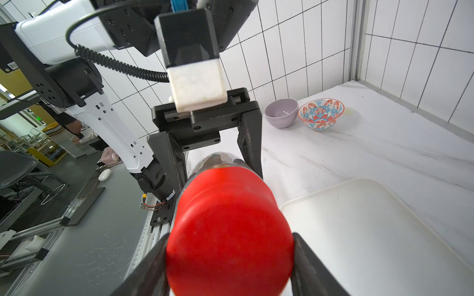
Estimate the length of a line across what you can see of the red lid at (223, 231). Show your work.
Physical span ≈ 5.7 cm
Endpoints: (171, 231), (290, 231)
Span in the image = 290 − 171 = 119 px
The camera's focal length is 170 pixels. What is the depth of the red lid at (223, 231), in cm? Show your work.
Distance = focal length × physical span ÷ span in the image = 170 × 5.7 ÷ 119 = 8.1 cm
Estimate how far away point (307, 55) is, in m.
0.62
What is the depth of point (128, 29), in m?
0.19
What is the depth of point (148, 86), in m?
0.64
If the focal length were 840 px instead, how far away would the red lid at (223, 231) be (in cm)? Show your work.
Distance = focal length × physical span ÷ span in the image = 840 × 5.7 ÷ 119 = 40.2 cm
